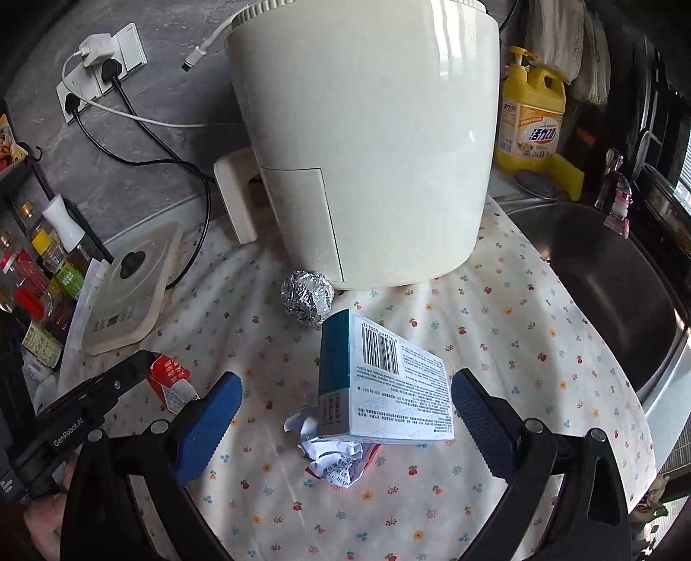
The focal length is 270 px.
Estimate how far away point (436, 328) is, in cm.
22.5
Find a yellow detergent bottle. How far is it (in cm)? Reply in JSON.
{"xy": [534, 112], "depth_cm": 27.3}
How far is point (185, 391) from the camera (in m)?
0.160
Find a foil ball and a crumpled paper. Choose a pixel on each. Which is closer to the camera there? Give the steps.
Foil ball: pixel (308, 301), depth ≈ 21.5 cm
Crumpled paper: pixel (337, 458), depth ≈ 14.5 cm
Compare the depths: 14.5 < 21.5
Answer: crumpled paper
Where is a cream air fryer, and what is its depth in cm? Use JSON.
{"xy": [367, 143], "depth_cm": 14.0}
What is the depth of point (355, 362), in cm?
12.0
